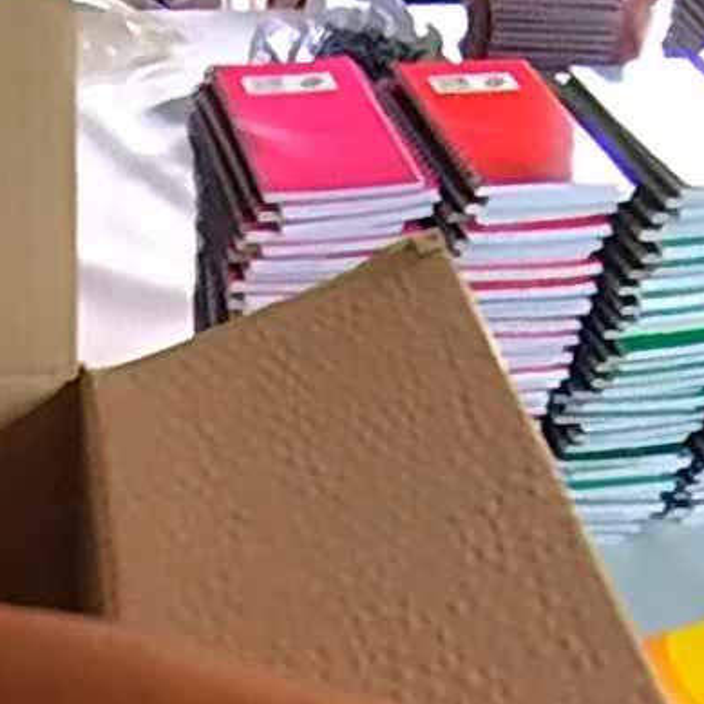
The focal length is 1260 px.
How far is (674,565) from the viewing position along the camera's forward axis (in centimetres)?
88.7

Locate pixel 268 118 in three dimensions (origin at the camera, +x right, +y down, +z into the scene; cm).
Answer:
(-4.4, -12.5, 66.7)

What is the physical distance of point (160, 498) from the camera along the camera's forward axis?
41.3cm

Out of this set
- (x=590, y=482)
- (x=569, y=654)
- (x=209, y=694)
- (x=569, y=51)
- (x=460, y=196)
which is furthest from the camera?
(x=569, y=51)

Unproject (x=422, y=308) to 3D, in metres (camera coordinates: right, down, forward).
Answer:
(0.025, -0.015, 0.443)

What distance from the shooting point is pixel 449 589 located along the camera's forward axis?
0.36m

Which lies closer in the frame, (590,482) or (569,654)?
(569,654)

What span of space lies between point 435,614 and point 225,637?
6.2 cm

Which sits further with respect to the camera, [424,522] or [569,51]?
[569,51]

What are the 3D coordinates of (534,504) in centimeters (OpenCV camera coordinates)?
(5.3, 4.4, 37.6)

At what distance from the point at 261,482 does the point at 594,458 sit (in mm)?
441

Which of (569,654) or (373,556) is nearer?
(569,654)

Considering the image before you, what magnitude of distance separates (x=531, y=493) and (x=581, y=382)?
0.39m

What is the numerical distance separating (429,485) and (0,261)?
0.18 m

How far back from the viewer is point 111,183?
1.16 meters

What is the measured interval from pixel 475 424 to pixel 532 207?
27.8 centimetres

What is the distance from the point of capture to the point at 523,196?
2.126 ft

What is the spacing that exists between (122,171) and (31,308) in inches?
28.45

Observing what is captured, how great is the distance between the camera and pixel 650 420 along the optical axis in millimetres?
797

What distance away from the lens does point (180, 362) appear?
460 millimetres

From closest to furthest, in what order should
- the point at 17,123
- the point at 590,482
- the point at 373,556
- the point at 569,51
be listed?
1. the point at 373,556
2. the point at 17,123
3. the point at 590,482
4. the point at 569,51

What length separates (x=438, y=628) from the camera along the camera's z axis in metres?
0.36

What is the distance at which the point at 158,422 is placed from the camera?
440mm
